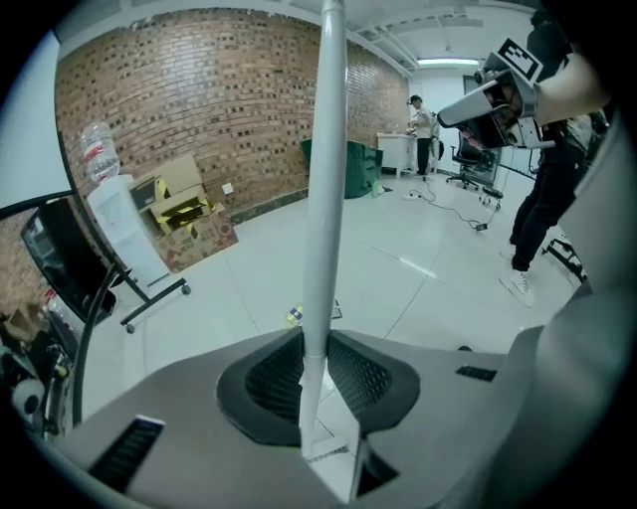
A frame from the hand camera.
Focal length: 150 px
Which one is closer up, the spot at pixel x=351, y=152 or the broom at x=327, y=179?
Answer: The broom at x=327, y=179
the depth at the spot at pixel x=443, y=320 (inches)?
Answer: Around 19.1 in
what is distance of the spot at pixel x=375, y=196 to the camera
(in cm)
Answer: Around 172.3 cm
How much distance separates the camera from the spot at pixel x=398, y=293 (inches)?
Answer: Around 25.1 in
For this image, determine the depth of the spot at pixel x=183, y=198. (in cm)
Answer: Around 78.8 cm
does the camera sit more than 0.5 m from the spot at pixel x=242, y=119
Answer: Yes
